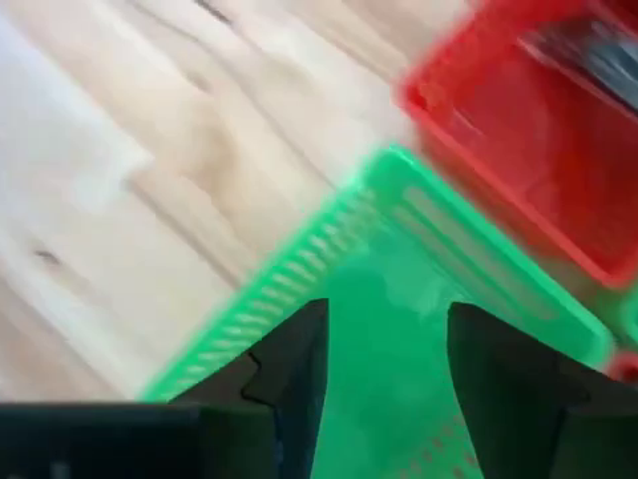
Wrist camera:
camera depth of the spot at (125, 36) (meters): 0.24
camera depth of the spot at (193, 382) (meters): 0.17
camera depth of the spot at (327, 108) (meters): 0.23
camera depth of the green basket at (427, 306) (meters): 0.21
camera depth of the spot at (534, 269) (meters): 0.15
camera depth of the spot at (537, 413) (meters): 0.06
